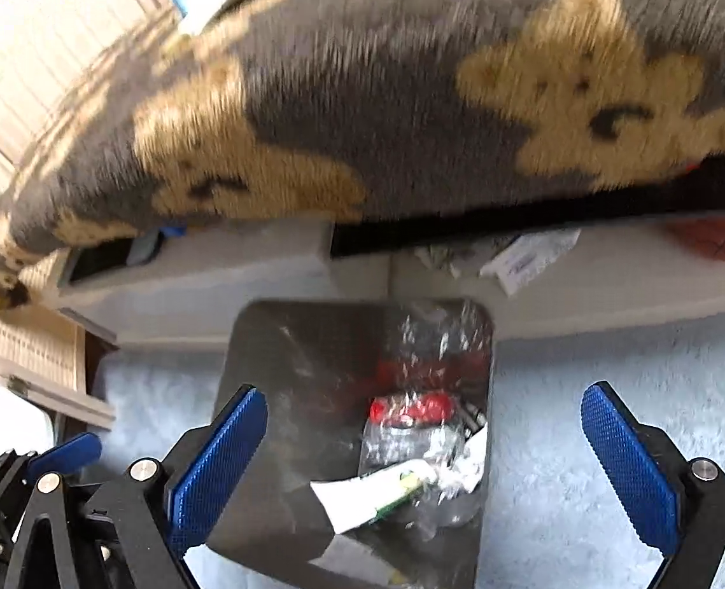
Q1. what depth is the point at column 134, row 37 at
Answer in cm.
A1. 40.8

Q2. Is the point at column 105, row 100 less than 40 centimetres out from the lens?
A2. Yes.

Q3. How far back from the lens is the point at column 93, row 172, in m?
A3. 0.186

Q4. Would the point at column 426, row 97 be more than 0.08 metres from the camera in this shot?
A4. Yes.

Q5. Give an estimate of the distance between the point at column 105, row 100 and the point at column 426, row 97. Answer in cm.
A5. 27.4

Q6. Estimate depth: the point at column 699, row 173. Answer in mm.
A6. 206

